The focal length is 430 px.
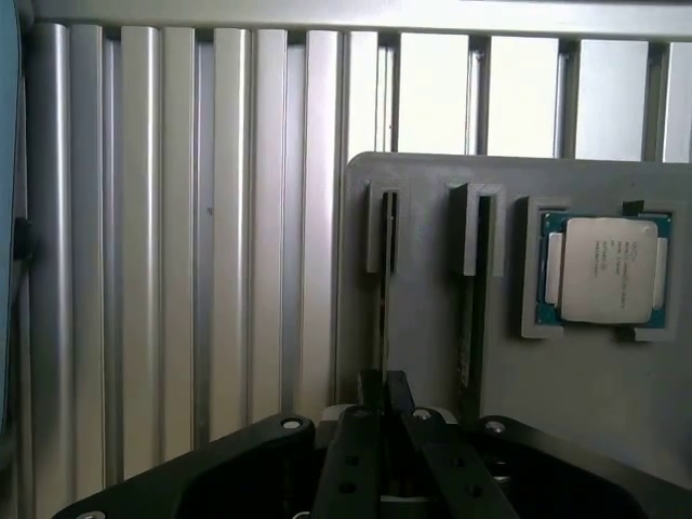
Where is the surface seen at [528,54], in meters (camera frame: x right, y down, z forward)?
(0.081, -0.092, 0.185)

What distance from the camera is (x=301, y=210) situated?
0.189 meters

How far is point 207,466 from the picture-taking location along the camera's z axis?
0.280ft

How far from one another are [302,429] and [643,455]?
0.173m

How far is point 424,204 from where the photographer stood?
0.182 meters

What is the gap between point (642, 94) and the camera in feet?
0.613

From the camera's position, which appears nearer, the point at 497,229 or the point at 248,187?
the point at 497,229

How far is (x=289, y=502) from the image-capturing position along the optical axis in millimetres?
100

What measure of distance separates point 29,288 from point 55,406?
5.4 cm

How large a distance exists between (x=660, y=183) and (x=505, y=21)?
0.319 ft

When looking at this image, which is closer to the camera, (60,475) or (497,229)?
(497,229)

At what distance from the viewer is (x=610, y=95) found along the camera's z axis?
0.612ft

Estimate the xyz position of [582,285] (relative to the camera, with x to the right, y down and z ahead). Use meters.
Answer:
(0.095, 0.009, 0.169)

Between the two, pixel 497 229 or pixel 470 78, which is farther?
pixel 470 78

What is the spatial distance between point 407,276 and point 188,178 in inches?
4.13

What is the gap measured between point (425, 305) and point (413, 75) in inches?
3.96

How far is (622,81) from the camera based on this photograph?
18.6cm

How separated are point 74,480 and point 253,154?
0.169m

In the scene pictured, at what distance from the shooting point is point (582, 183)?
0.181 meters

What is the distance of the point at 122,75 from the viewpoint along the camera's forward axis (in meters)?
0.185

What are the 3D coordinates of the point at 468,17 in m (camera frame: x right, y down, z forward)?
(0.054, -0.108, 0.184)
